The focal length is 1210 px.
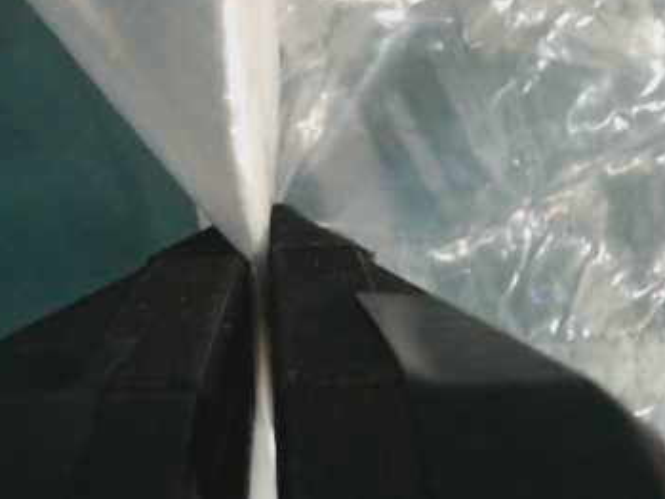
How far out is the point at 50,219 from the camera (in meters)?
0.154

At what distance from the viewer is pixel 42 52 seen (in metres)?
0.162

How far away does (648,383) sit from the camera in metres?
0.218

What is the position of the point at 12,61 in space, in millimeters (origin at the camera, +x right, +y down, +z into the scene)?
(-40, -23, 148)

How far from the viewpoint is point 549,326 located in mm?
202

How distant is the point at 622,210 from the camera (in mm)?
205

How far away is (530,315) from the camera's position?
20.0 cm

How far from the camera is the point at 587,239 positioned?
20.3cm

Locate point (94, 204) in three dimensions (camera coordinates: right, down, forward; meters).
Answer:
(-0.031, -0.006, 0.157)

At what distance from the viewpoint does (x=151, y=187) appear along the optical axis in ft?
0.530

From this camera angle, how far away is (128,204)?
0.160 metres
